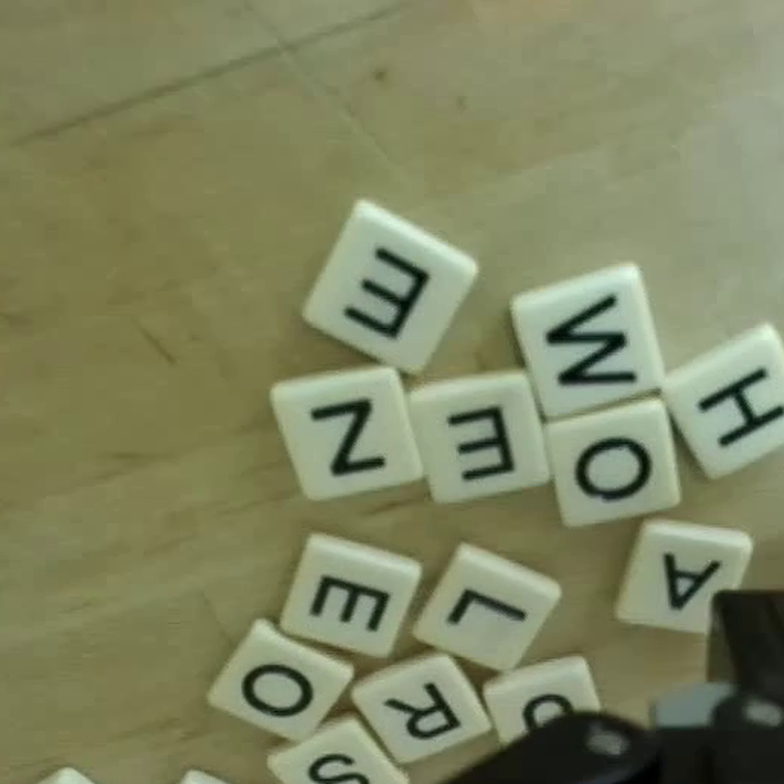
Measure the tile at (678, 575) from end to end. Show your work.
Physical size ≈ 1.9 cm
Edge pixels: (627, 568), (738, 585)
Size in pixels = √((738 − 627)² + (585 − 568)²) = 112 px
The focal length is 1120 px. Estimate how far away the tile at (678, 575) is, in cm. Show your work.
Depth = focal length × physical size / size in pixels = 1120 × 1.9 / 112 = 19.0 cm
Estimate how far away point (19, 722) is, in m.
0.19
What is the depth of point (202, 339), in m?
0.16
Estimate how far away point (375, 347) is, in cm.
15.8
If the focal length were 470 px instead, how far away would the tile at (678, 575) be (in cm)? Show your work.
Depth = focal length × physical size / size in pixels = 470 × 1.9 / 112 = 8.0 cm
